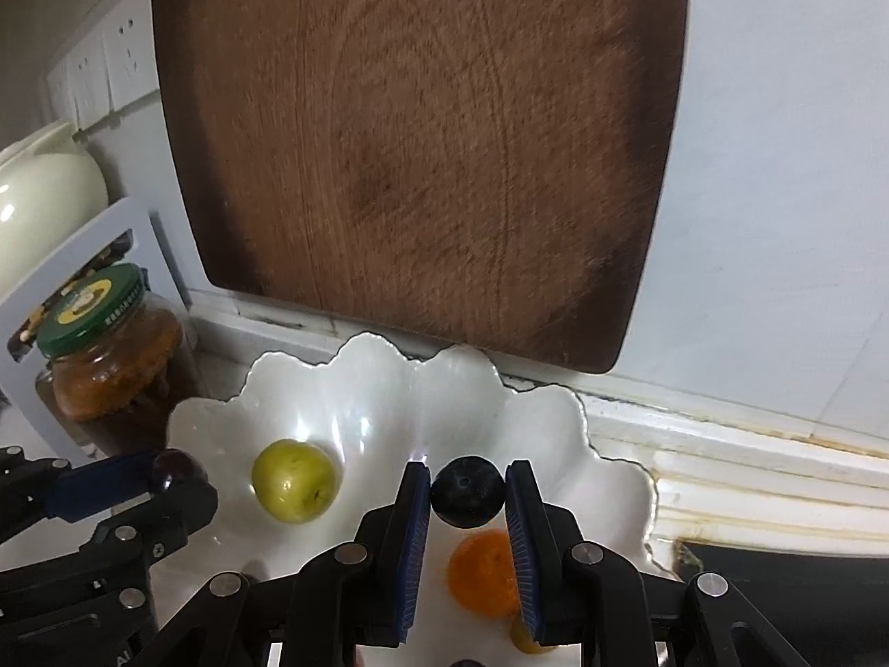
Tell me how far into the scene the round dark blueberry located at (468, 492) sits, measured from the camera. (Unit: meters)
0.115 m

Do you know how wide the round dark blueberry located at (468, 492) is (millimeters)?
22 mm

